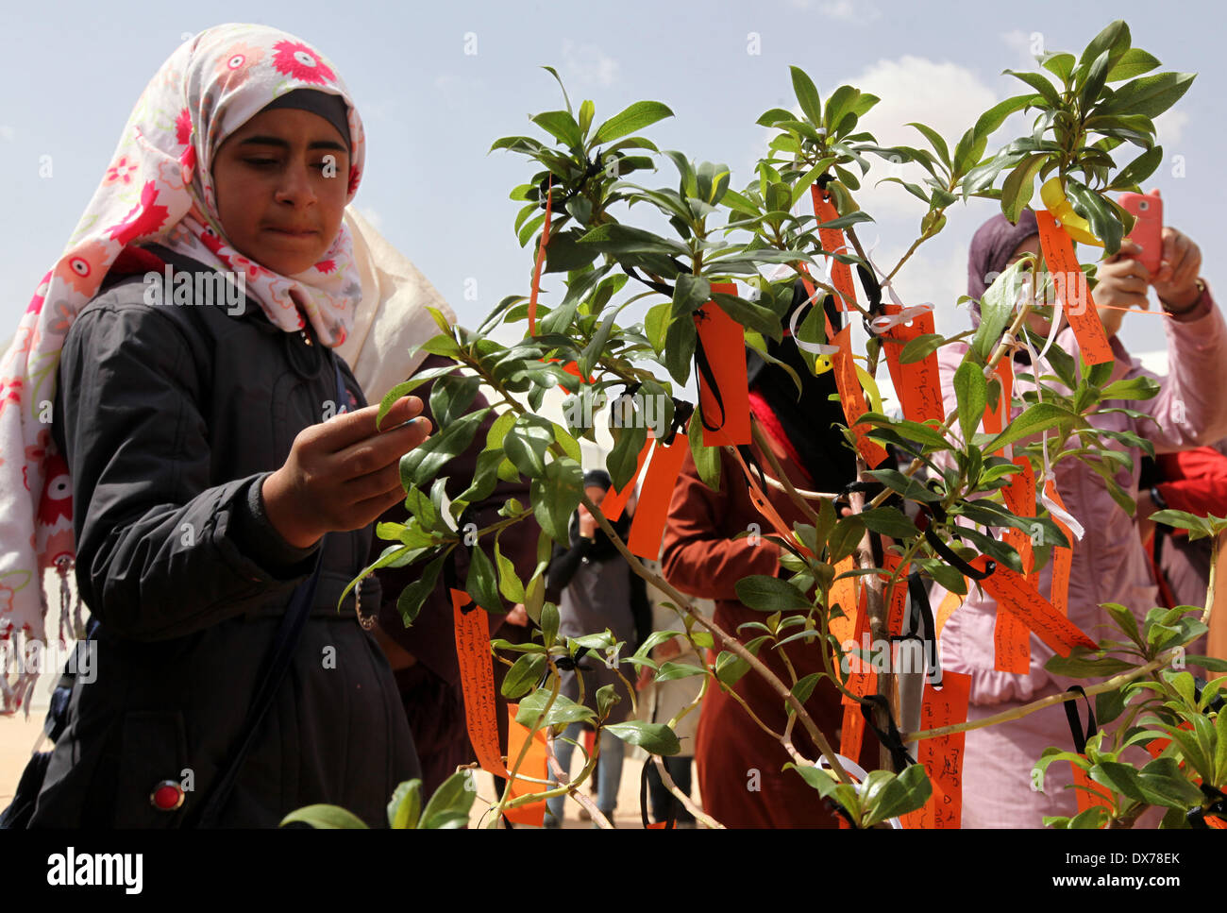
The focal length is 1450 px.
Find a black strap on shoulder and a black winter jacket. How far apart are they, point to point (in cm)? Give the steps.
Black strap on shoulder: pixel (270, 669), depth ~ 165.4 cm
Black winter jacket: pixel (209, 572), depth ~ 149.3 cm
Difference across the image ~ 12.6 cm
Depth difference = 165.4 - 149.3 = 16.1 cm
Distance = sqrt(difference across the image**2 + depth difference**2) = sqrt(12.6**2 + 16.1**2) = 20.4 cm
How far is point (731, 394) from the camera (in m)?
1.212
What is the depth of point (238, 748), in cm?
162.0
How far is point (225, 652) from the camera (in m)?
1.623
